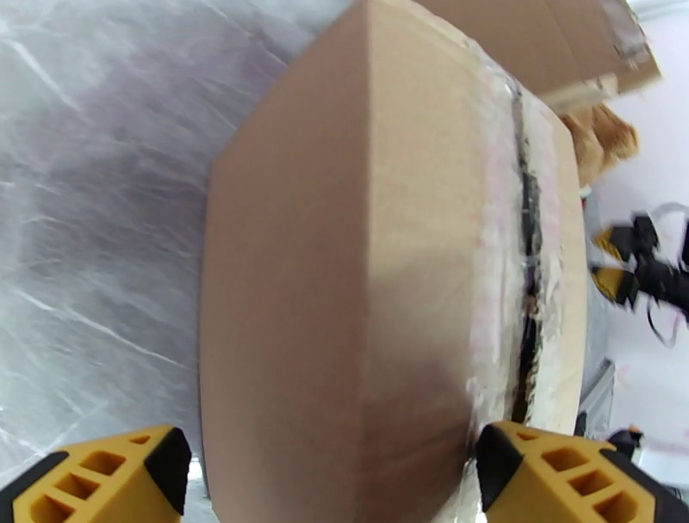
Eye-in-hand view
**Need depth of the box at x=362, y=284 from the camera. [m] Tell me briefly.**
About 0.081 metres.

**What's the z-distance of pixel x=338, y=402 from the camera? [m] Tell me briefly.**
I'd say 0.084 metres.

**Depth of pixel x=557, y=455 from the viewer? [m] Tell me briefly.**
Maybe 0.068 metres.

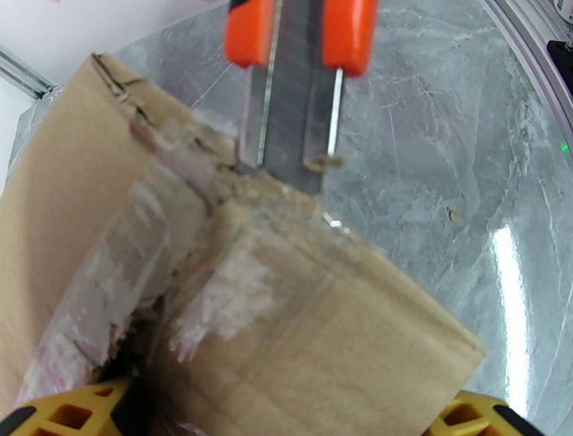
**Need depth of pixel x=394, y=329 from the camera. [m] Tell me briefly.**
About 0.063 metres.

**What's the z-distance of the orange-handled utility knife at x=292, y=81 from the camera? [m] Tell me briefly.**
I'd say 0.062 metres.

**Depth of pixel x=181, y=186 from the viewer? [m] Tell me briefly.**
Maybe 0.081 metres.

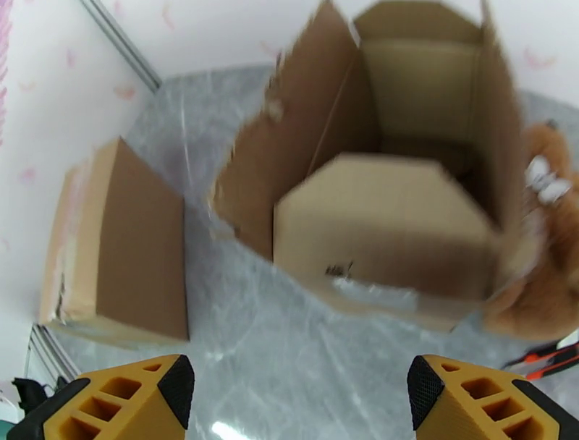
**Need depth of pixel x=104, y=70 from the camera. [m] Tell me briefly.**
About 0.572 metres.

**What's the z-distance of pixel x=209, y=320 from the camera? [m] Tell me briefly.**
I'd say 0.360 metres.

**Depth of pixel x=208, y=271 from the viewer? [m] Tell me briefly.**
Maybe 0.391 metres.

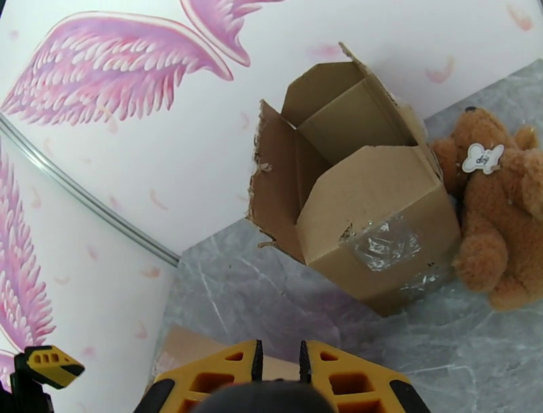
**Need depth of the teddy bear at x=502, y=223 from the camera. [m] Tell me briefly.**
About 0.184 metres.

**What's the z-distance of pixel x=60, y=108 from the camera? [m] Tell me briefly.**
I'd say 0.503 metres.

**Depth of pixel x=135, y=66 from the viewer? [m] Tell me briefly.**
Maybe 0.442 metres.

